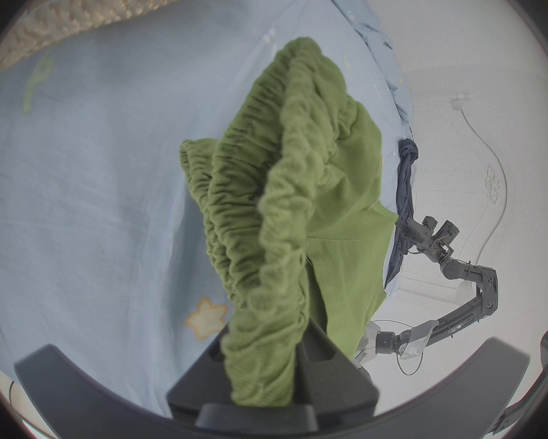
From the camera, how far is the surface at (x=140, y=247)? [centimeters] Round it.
About 8 centimeters
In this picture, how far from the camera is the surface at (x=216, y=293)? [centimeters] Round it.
About 11 centimeters
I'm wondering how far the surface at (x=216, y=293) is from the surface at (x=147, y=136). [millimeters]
About 114 millimeters
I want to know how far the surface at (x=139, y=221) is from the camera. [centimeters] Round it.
About 7 centimeters
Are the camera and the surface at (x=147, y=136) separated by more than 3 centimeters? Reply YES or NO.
YES
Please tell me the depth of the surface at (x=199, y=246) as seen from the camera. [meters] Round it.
About 0.10 meters
